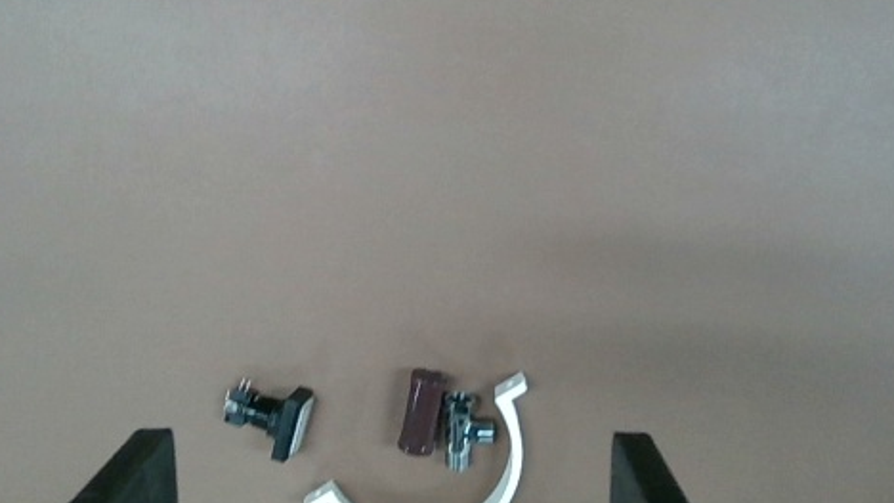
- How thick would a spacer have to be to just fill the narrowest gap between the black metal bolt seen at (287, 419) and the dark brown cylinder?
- approx. 7.0 centimeters
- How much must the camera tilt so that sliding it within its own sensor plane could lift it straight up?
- approx. 80°
